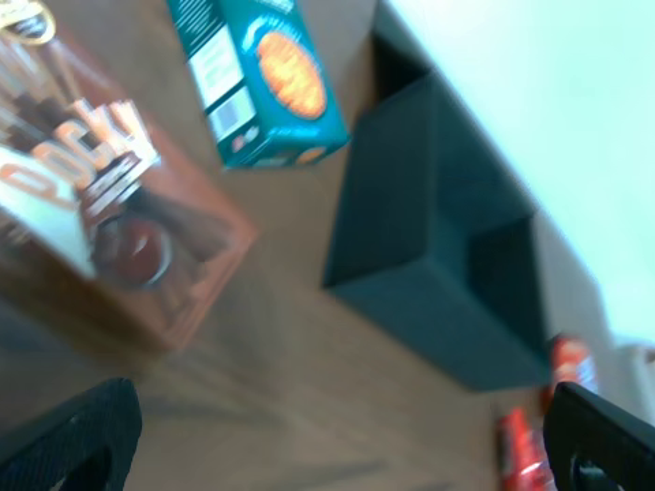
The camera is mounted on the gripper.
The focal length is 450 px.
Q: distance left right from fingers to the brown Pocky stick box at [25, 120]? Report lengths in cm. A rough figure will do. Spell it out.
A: left by eleven centimetres
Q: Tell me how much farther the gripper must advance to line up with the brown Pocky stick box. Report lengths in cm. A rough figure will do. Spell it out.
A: nine centimetres
